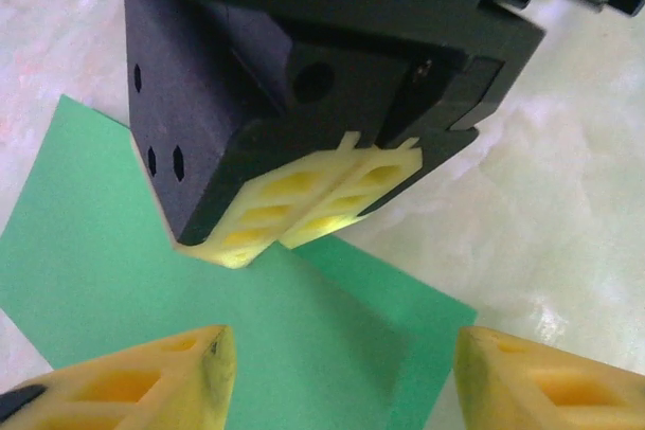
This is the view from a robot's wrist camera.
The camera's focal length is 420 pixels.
Q1. What's the approach-axis offset to the green sheet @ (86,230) from the fingertips, in cm? Roughly is fine. Digits only.
A1. 7

Q2. The gripper needs to line up with the green sheet; what side-to-side move does that take, in cm? Roughly is fine. Digits only. Count right as positive.
A2. -11

